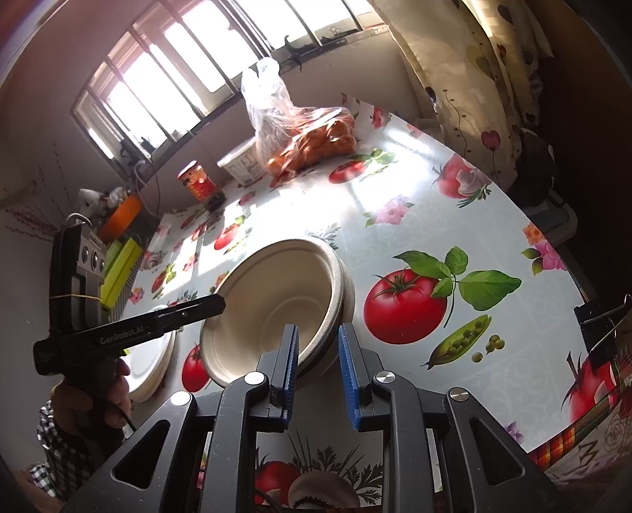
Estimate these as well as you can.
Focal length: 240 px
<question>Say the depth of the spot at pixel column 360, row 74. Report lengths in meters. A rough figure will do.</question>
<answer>0.52 m</answer>
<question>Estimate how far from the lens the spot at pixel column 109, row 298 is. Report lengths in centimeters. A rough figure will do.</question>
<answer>55 cm</answer>
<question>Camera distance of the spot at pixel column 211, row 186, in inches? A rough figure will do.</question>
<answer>22 in</answer>
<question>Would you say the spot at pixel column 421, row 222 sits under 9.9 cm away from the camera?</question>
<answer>no</answer>
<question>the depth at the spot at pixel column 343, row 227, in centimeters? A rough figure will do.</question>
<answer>28 cm</answer>
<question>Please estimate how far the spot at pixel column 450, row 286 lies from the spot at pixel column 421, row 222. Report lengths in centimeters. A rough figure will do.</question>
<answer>8 cm</answer>
